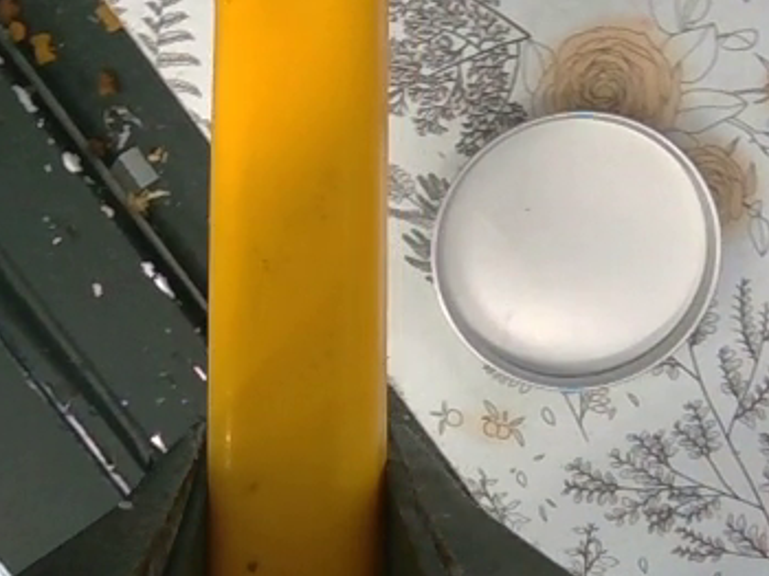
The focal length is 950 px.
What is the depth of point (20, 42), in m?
0.332
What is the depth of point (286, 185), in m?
0.114
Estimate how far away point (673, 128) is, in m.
0.286
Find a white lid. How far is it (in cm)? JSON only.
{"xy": [576, 247], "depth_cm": 29.6}
